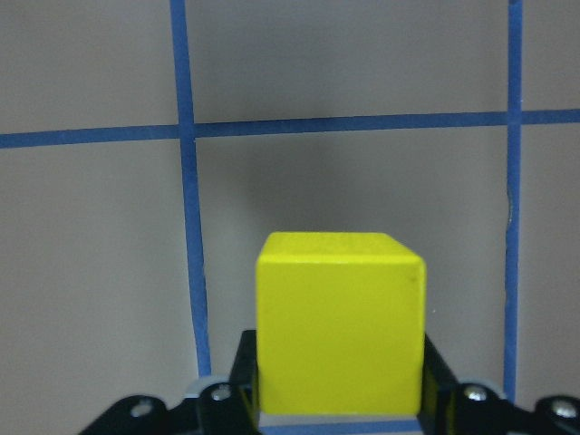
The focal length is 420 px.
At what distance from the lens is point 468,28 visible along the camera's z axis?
1.026 feet

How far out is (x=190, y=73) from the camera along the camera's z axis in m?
0.31

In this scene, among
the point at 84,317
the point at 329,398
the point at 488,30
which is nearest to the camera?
the point at 329,398

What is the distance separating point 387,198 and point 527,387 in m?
0.20

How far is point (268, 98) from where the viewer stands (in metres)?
0.32

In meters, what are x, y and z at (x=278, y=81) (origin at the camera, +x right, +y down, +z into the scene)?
(-0.014, -0.101, 0.315)

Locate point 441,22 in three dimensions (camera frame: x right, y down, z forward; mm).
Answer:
(106, -143, 312)

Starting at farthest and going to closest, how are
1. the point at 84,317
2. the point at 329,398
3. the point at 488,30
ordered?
the point at 84,317, the point at 488,30, the point at 329,398

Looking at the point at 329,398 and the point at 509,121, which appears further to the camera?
the point at 509,121

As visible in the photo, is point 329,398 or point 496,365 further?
point 496,365

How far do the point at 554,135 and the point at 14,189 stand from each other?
41.3 centimetres

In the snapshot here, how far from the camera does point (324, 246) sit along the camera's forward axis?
14.3 centimetres

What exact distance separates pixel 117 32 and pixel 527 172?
32.6cm

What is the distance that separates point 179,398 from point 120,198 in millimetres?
169

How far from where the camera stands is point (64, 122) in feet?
1.03

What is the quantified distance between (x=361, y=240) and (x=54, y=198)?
0.26 metres

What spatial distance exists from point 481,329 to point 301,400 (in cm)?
26.6

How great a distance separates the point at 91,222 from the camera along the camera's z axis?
0.33 m

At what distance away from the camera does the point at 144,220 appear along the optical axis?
1.070 ft

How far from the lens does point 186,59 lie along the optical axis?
31.2cm

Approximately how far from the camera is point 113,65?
0.31 m

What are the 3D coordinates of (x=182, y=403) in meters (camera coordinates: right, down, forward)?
(-0.030, 0.048, 0.109)
